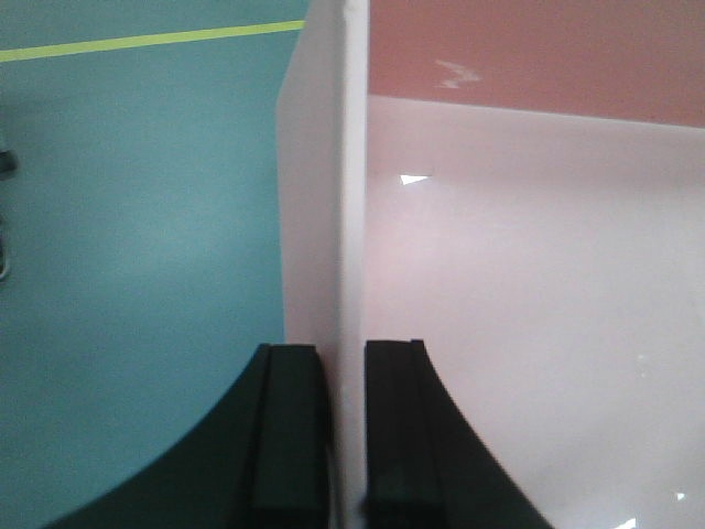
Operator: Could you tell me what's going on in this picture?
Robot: Two black gripper fingers sit on either side of the wall of a glossy, pinkish-white container, with a teal surface marked by a yellow line on the left and a reddish area at the top right.
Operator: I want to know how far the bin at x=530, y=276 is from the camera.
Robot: 8.7 in
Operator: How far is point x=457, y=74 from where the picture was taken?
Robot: 8.3 in
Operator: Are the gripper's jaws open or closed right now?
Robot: Nearly closed, around a thin pale wall
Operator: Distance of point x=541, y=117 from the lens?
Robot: 9.3 in
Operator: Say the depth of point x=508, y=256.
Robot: 8.6 in
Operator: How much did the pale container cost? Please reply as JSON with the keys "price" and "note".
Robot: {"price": null, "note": "The photo can't show what the container cost."}
